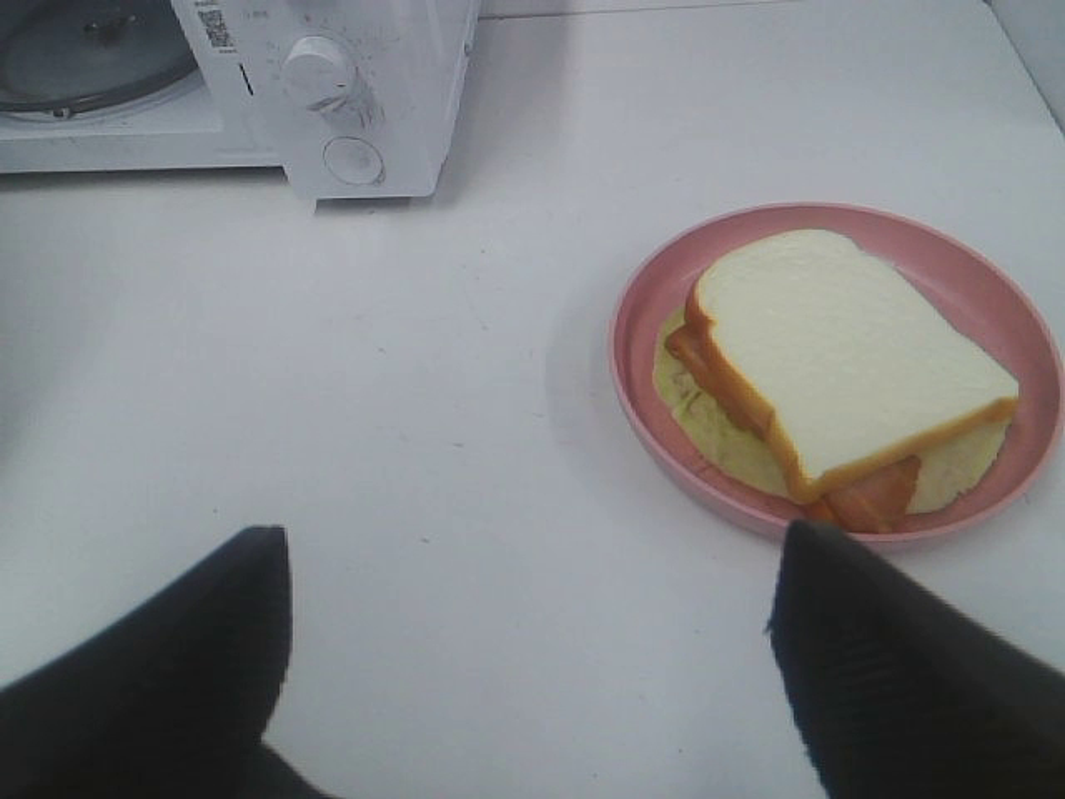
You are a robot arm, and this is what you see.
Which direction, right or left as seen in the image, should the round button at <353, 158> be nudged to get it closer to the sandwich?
right
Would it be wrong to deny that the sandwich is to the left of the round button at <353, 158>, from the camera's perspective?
no
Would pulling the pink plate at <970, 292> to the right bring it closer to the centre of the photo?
no
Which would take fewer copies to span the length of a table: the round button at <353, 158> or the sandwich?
the sandwich
